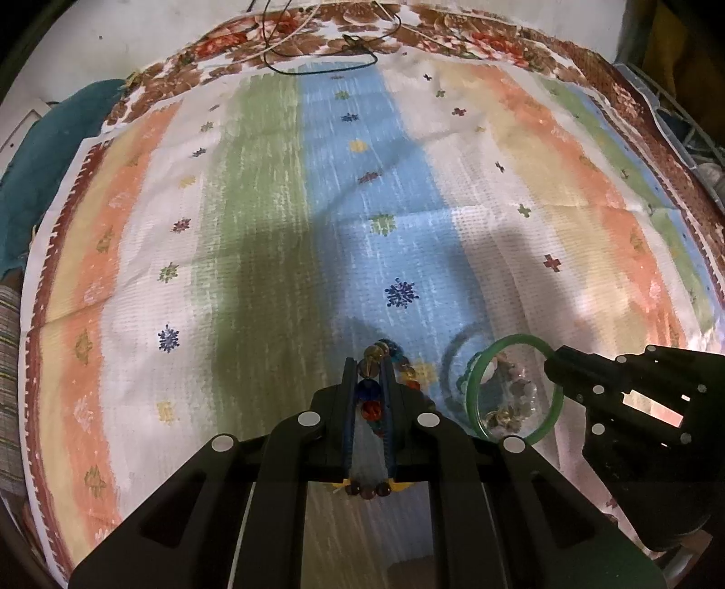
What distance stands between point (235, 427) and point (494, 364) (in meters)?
0.179

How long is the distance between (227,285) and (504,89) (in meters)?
0.516

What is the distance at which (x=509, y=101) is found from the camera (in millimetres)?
321

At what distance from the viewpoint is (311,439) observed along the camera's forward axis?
2.75 inches

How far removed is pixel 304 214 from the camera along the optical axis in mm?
221

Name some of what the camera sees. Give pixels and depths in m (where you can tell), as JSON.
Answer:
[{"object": "thin dark cord", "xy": [331, 70]}, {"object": "striped cloth", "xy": [272, 227], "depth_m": 0.216}]

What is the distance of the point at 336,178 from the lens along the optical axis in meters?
0.237

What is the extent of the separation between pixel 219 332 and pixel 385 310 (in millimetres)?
121

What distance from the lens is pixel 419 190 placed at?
0.228 m

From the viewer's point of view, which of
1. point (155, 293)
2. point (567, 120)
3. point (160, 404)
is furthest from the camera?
point (567, 120)

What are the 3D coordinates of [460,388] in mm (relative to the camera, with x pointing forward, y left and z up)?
(170, -62, -59)

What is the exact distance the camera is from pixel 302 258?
20.5 cm

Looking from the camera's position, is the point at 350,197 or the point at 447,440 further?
the point at 350,197

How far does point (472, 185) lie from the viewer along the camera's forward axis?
0.232m

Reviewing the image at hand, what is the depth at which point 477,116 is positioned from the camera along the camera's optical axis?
28.5 centimetres

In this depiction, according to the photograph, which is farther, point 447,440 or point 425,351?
point 425,351

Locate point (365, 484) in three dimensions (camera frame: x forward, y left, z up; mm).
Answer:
(144, 1, -114)

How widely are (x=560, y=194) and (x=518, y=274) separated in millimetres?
139
